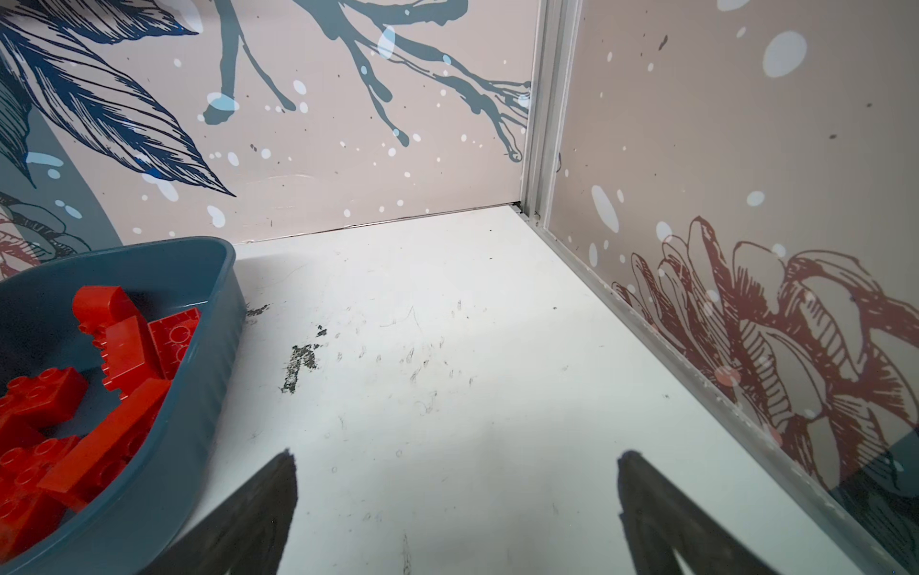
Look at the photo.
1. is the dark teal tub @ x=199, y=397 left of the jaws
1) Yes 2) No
1)
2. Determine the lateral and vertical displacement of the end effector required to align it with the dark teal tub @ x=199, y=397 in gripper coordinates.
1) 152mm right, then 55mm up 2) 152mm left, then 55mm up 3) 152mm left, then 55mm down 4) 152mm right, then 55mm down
3)
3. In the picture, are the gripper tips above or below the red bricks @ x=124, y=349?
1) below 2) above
1)
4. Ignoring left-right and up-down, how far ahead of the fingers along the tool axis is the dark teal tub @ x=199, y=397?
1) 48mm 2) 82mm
2)
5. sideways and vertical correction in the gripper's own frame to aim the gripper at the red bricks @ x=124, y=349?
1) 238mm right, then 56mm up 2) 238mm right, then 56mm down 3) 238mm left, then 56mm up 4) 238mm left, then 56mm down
4)
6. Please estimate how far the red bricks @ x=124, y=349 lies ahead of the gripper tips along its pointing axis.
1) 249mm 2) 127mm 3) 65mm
2)
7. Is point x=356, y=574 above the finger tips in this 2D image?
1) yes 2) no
2)
